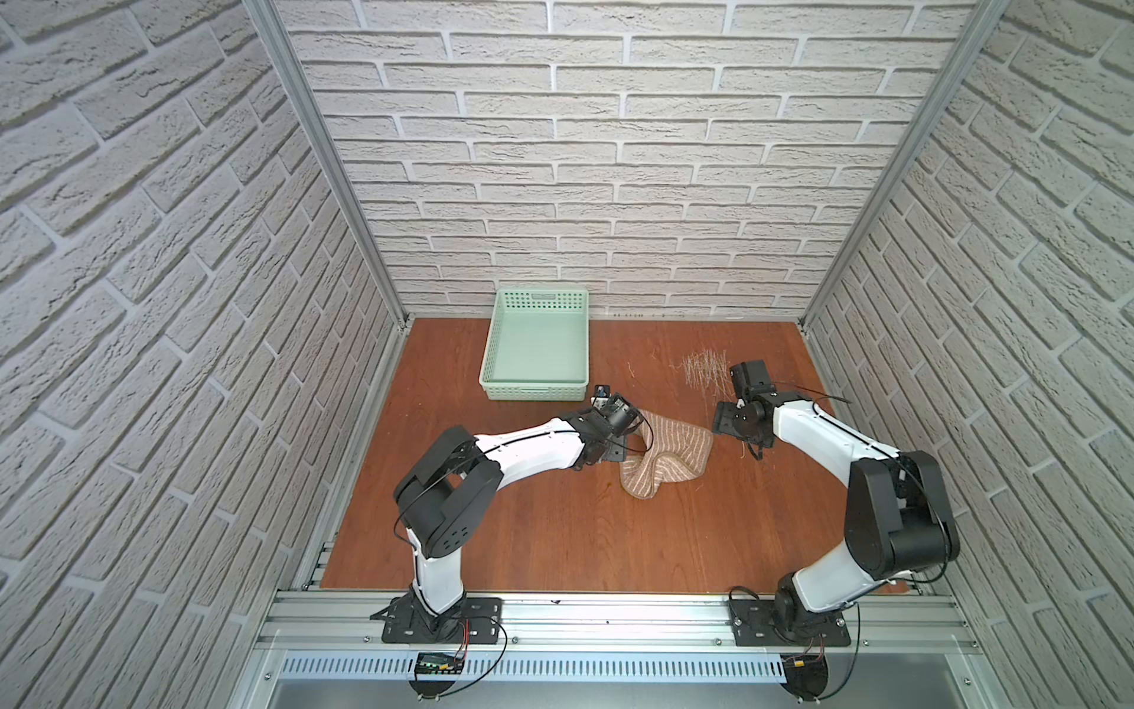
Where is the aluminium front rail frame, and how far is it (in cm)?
(636, 637), 75.2 cm
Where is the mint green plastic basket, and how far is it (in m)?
(538, 345), 1.174 m
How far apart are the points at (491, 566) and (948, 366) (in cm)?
93.2
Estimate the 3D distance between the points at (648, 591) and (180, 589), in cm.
71.8
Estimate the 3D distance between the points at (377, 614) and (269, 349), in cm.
49.0
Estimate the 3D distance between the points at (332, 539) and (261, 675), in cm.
22.4
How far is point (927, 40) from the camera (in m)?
0.75
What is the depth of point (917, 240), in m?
0.87
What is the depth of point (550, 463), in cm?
60.5
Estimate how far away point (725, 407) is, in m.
0.87
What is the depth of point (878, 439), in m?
0.98
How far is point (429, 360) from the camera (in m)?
1.14
